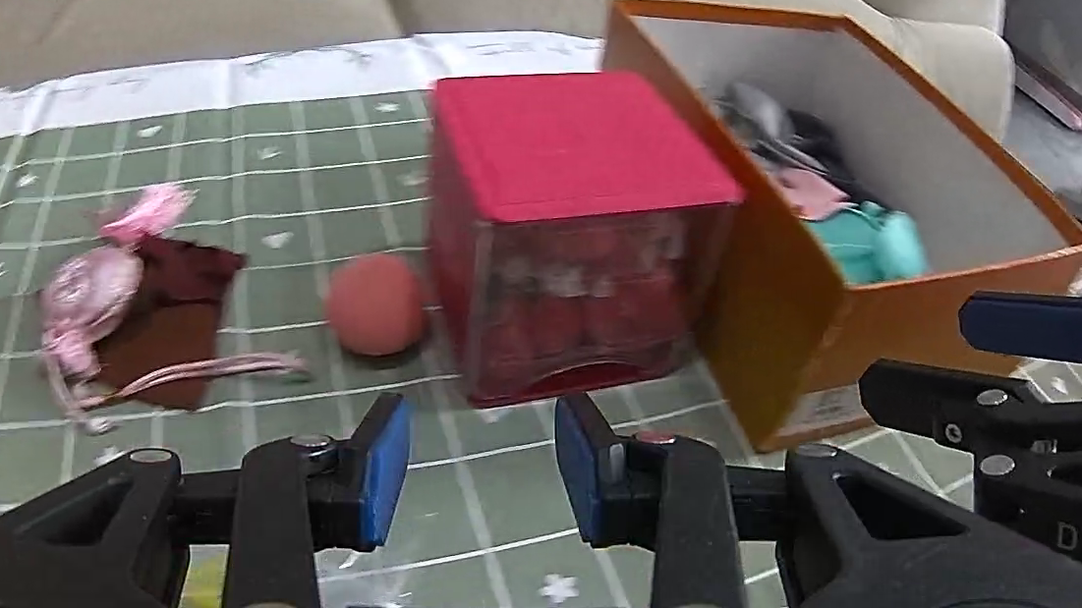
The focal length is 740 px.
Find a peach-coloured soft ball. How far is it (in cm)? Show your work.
Location: (377, 294)
Opposite edges: (368, 256), (381, 357)
Span in the image = sqrt((381 - 368)^2 + (357 - 256)^2) = 102 px
True span: about 4.9 cm
Depth = focal length * true span / span in the image = 740 * 4.9 / 102 = 35.5 cm
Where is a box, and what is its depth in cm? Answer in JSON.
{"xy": [580, 210], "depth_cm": 27.8}
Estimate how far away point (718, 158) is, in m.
0.346
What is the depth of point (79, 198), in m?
0.431
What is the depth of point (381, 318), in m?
0.339
